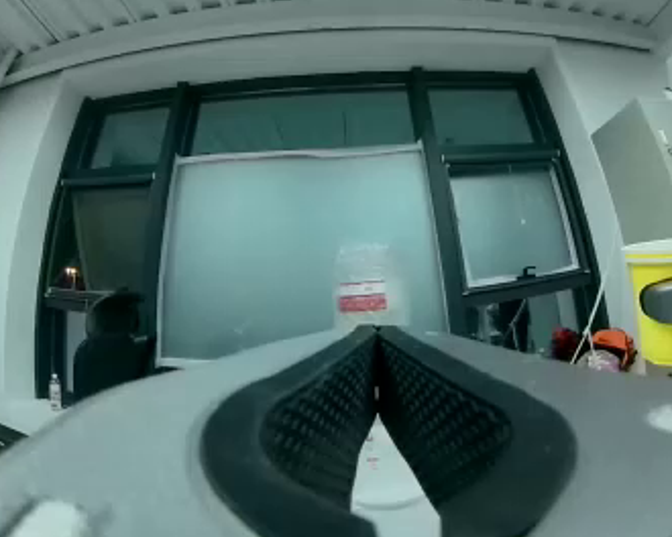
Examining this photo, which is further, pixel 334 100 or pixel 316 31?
pixel 334 100

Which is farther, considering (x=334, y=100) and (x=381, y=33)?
(x=334, y=100)

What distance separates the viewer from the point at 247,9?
4.889 ft

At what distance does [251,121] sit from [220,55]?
0.497 metres

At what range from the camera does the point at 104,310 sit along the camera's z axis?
955mm

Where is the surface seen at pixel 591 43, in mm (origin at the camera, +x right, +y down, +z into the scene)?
(1956, -1587, 1439)

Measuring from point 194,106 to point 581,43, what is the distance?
9.840ft

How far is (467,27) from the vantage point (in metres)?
1.454

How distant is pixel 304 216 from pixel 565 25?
2346 mm

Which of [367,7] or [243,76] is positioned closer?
[367,7]

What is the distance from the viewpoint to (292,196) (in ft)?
5.926

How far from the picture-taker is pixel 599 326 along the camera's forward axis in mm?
1533

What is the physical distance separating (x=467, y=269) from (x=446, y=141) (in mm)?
890

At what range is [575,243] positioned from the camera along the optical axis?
1.613 m

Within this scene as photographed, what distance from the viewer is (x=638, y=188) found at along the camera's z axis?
111.7cm

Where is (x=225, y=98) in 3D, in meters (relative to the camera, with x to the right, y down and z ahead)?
(-0.855, -1.204, 1.984)

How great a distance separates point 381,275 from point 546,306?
5.372 feet

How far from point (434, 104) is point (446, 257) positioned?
1136 millimetres

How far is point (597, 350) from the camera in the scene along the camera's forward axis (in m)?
1.360

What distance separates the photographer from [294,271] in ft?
5.763

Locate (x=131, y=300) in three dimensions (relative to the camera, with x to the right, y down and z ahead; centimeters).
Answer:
(-72.0, 14.3, 103.6)
